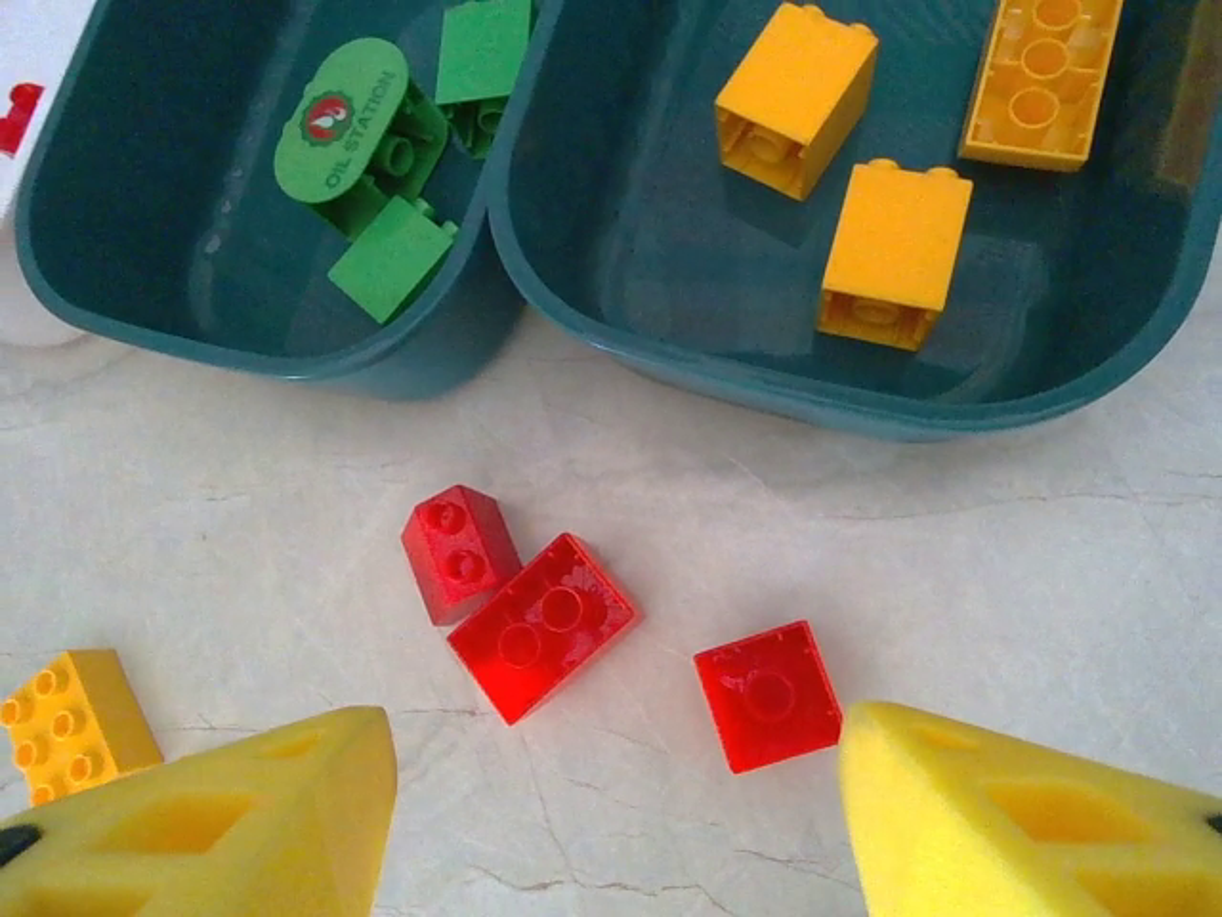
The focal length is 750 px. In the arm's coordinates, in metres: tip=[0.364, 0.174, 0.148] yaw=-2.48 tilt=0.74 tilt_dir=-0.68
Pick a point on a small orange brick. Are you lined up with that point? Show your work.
Small orange brick: pixel (73, 723)
Where the gripper would land, going straight down: (700, 700)
Gap right in the image ≈ -0.204 m
Gap up in the image ≈ -0.008 m
Image right, in the arm's axes = (cos(yaw), sin(yaw)) = (cos(-2.48), sin(-2.48)) = (-0.789, -0.614)
Image up, in the arm's axes = (-sin(yaw), cos(yaw)) = (0.614, -0.789)
Move = gap right · image right + gap up · image up = -0.204 · (-0.789, -0.614) + (-0.008) · (0.614, -0.789) = (0.156, 0.132) m
New position = tip + move = (0.364, 0.174) + (0.156, 0.132) = (0.520, 0.306) m
Length of the move = √(0.156² + 0.132²) = 0.204 m
Lined up (within 0.02 m)? 0.204 ≥ 0.02, so no
